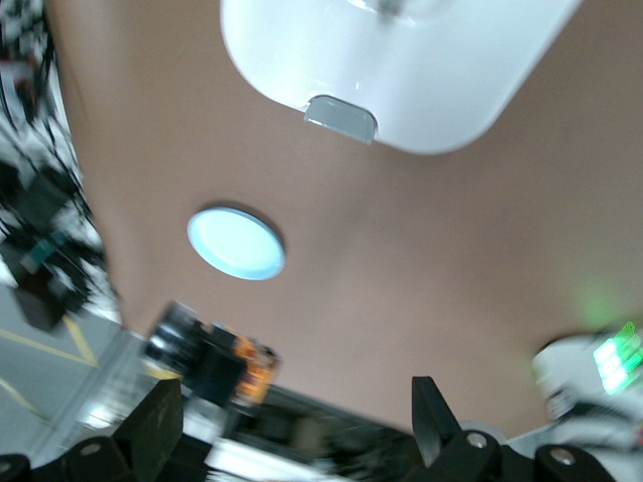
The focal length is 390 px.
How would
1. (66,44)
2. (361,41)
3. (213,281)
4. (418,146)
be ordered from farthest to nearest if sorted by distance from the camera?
(213,281), (66,44), (418,146), (361,41)

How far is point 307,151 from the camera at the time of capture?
57.1 centimetres

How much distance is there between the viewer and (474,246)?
621 mm

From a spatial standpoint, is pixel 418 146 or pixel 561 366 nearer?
pixel 418 146

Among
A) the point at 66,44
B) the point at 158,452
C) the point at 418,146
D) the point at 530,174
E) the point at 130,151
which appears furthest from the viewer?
the point at 130,151

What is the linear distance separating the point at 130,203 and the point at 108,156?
108 millimetres

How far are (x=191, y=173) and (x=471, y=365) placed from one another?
2.355 ft

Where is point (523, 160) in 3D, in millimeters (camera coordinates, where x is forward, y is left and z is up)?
(497, -259, 103)

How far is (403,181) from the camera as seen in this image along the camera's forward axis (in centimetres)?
56.6

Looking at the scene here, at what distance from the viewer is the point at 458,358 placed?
0.867 metres

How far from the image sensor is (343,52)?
1.014 feet

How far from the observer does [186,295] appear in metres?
0.970

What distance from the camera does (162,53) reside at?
51.7cm

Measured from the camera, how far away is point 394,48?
29.7cm

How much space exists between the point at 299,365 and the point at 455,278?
0.581 meters

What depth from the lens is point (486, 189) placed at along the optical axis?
21.32 inches

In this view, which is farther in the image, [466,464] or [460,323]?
[460,323]

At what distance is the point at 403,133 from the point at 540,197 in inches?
11.51

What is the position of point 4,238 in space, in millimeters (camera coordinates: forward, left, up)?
(931, 760, 6)

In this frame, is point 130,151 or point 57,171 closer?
point 130,151

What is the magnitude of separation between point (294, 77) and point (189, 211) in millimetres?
467

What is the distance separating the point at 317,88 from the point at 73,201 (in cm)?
68.6

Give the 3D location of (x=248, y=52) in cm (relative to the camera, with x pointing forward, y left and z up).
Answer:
(33.0, 6.2, 15.9)
